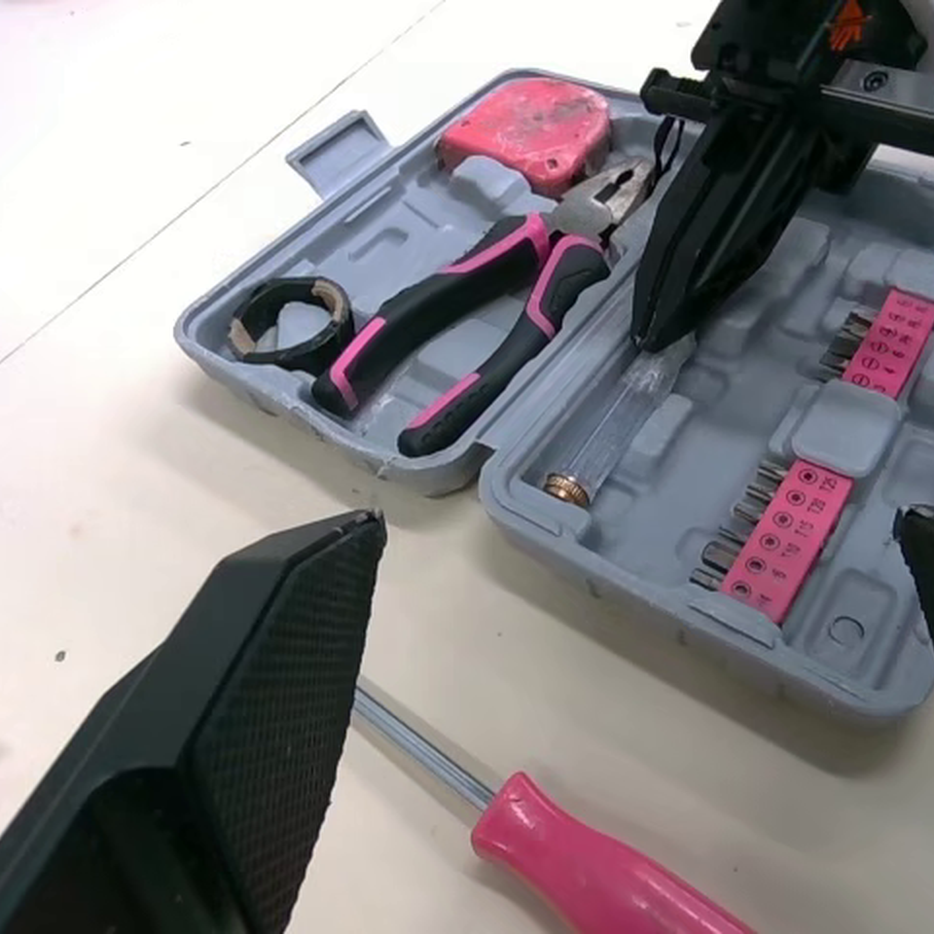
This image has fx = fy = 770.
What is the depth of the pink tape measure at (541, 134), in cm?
33.5
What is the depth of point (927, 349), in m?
0.233
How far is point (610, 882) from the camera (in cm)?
15.0
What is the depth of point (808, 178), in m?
0.226
